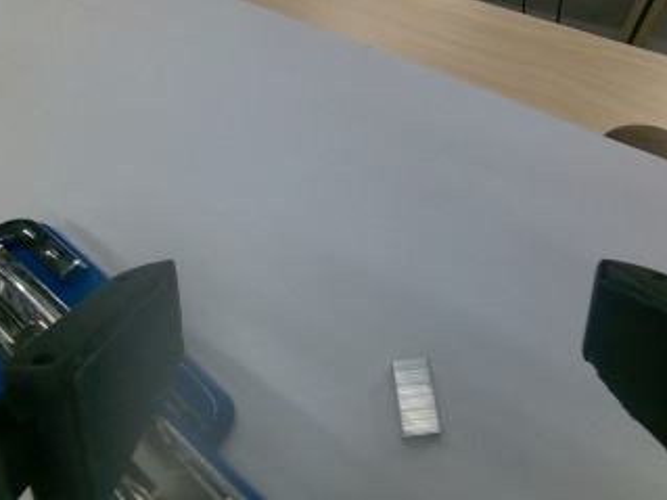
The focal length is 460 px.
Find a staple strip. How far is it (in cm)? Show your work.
Pixel: (417, 396)
Opposite edges: (410, 361), (421, 435)
Apparent size = √((421 - 410)² + (435 - 361)²) = 75 px
Physical size ≈ 2.3 cm
Depth = focal length · physical size / apparent size = 460 · 2.3 / 75 = 14.1 cm
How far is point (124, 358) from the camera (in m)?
0.07
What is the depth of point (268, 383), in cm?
15.8
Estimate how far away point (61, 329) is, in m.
0.07
